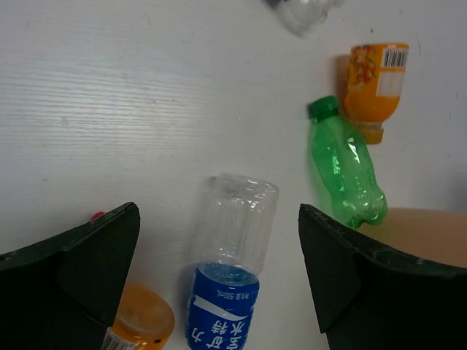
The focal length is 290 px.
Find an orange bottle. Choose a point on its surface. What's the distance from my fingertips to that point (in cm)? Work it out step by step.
Where the fingertips would meet: at (217, 210), depth ≈ 14.9 cm
Orange bottle: at (376, 65), depth ≈ 32.5 cm
Forward = object depth - fingertip depth = 32.5 - 14.9 = 17.6 cm
Right of the fingertips ≈ 17.6 cm
Down from the fingertips ≈ -14.5 cm
Distance = √(forward² + right² + down²) = √(17.6² + 17.6² + (-14.5)²) = 28.8 cm
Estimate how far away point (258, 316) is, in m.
0.337
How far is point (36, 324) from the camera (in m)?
0.072
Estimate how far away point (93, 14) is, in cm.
24.6
